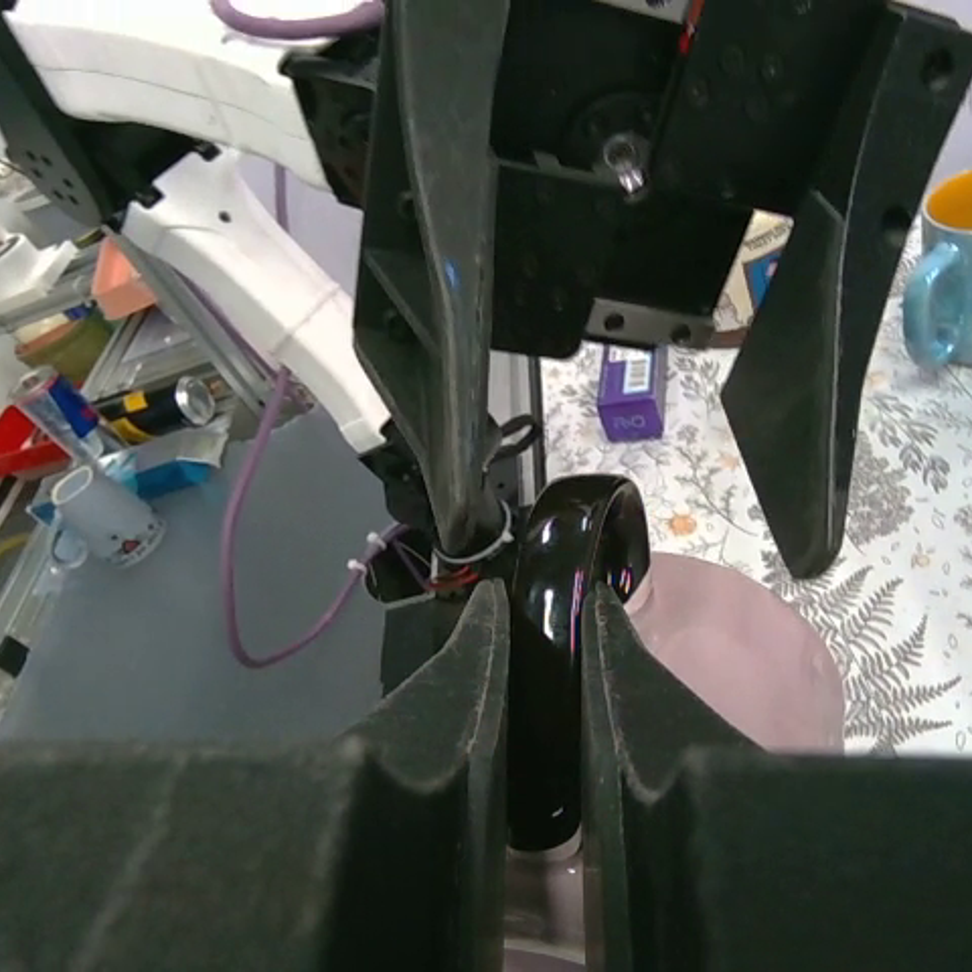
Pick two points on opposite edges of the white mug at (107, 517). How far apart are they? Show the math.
Physical size ≈ 8.5 cm
Edge pixels: (107, 476), (107, 561)
Apparent size = 561 − 476 = 85 px
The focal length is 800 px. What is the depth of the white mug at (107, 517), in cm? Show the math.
Depth = focal length × physical size / apparent size = 800 × 8.5 / 85 = 80.0 cm
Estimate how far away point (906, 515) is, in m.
0.518
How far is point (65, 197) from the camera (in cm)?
43.7
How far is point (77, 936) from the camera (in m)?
0.030
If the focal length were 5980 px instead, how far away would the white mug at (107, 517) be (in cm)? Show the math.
Depth = focal length × physical size / apparent size = 5980 × 8.5 / 85 = 598.0 cm
